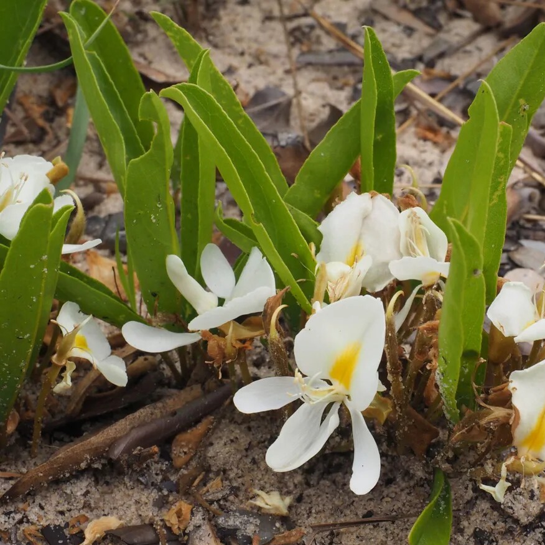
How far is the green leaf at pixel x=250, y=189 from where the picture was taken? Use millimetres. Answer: 348 millimetres.
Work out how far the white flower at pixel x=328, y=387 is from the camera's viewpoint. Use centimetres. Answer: 32.5 centimetres.
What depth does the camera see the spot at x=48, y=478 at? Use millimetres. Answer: 368 millimetres.
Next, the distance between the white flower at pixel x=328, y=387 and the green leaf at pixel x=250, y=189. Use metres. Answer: 0.066 metres.
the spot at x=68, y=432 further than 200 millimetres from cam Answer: Yes.
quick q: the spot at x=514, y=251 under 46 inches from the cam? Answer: Yes.
